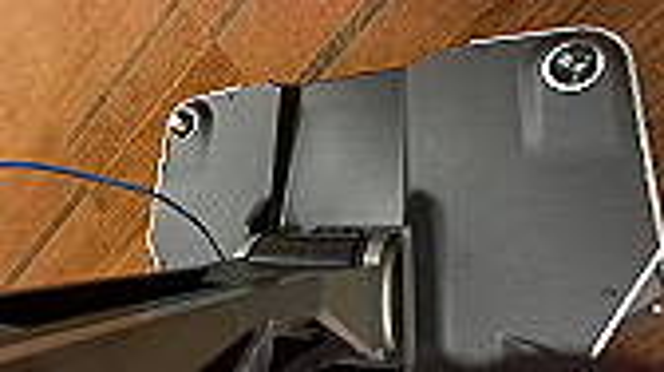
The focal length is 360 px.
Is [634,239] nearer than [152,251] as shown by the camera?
Yes

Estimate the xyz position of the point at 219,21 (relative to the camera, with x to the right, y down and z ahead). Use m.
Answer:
(-0.287, -0.421, 0.915)

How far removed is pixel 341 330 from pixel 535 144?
28.3 centimetres

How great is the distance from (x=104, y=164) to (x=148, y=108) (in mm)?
245

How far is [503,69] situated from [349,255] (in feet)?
0.902

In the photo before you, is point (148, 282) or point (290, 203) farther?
point (290, 203)

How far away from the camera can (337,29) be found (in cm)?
80.2

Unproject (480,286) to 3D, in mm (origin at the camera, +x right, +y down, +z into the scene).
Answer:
(153, 104, 369)

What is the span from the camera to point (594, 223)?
354mm

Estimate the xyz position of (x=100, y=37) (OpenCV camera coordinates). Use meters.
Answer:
(-0.660, -0.425, 1.021)

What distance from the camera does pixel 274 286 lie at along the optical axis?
0.205 metres

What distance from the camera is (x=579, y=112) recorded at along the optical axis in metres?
0.367

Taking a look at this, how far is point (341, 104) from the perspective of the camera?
51.3 cm

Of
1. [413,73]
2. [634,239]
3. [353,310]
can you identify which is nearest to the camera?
[353,310]

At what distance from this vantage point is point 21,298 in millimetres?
187

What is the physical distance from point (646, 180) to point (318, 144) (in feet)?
1.206

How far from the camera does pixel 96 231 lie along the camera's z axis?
41.25 inches

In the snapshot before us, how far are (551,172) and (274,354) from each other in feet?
1.068

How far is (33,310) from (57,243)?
1082 mm

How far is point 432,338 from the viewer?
36.8 centimetres

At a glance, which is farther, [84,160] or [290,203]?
[84,160]

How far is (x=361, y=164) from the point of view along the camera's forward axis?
481 mm

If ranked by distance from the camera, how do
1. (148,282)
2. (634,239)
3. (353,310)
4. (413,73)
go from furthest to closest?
(413,73)
(634,239)
(353,310)
(148,282)
